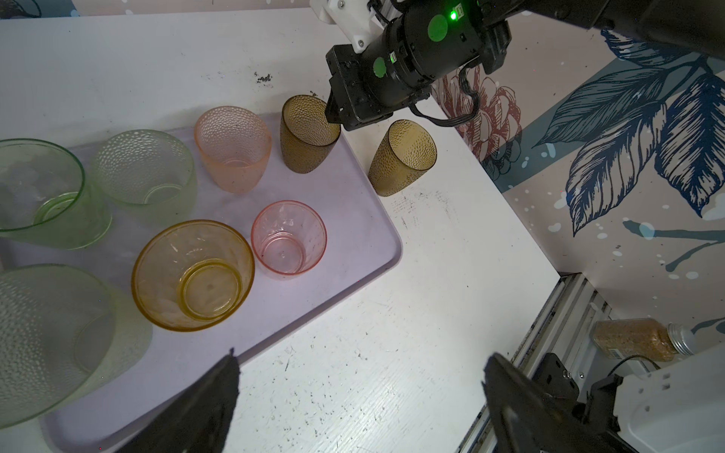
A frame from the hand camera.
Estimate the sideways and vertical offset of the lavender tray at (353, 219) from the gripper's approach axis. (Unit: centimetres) 0.7 left, 8.0 down
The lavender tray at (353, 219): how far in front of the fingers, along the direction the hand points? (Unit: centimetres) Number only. 27.7
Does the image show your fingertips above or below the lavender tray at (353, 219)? below
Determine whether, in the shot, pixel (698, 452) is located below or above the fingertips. below
